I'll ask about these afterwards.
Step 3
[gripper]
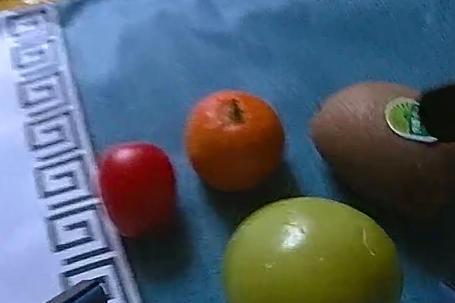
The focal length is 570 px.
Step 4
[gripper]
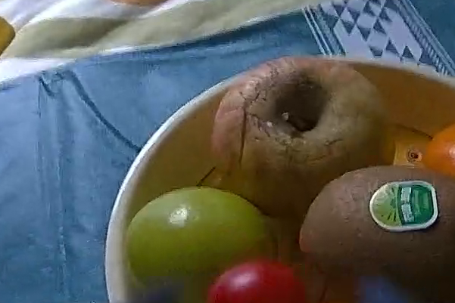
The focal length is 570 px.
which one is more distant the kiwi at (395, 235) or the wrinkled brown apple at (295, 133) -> The wrinkled brown apple.
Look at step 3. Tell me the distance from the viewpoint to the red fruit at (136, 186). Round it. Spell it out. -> Twenty centimetres.
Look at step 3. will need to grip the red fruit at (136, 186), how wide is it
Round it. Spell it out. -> Three centimetres.
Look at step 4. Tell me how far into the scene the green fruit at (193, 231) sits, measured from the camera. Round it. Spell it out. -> Nineteen centimetres.
